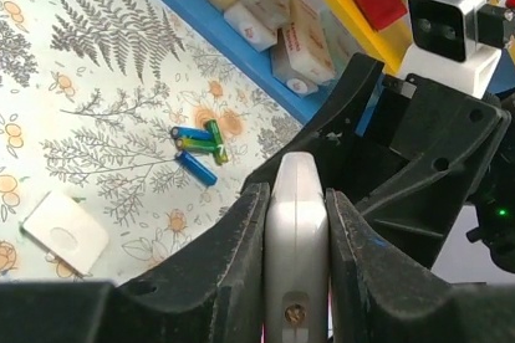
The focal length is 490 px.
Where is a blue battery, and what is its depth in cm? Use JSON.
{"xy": [185, 159], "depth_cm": 41.5}
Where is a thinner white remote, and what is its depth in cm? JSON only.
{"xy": [296, 224], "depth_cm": 12.0}
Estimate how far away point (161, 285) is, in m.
0.076
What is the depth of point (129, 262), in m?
0.332
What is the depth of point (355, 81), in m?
0.306
